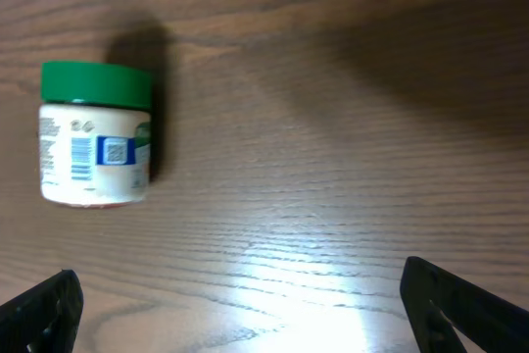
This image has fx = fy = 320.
How far in front of the end effector tip, along its axis, is the barcode seen at x=80, y=143? Give it in inches. Roughly is fine. -> 4
How far in front of the end effector tip, along its axis, is the container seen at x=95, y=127? Give it in inches. Roughly is fine. -> 4
Lateral shift needed to align the end effector with the barcode seen at x=80, y=143? Give it in inches. Roughly is fine. Positive means right. -> -3
Need the left-right offset of the container wrt the fingertips. Give it in inches. Roughly is fine. Count right as positive. -> -3
As the gripper's camera sees it, which way, up or down, to aim at the container? -> up
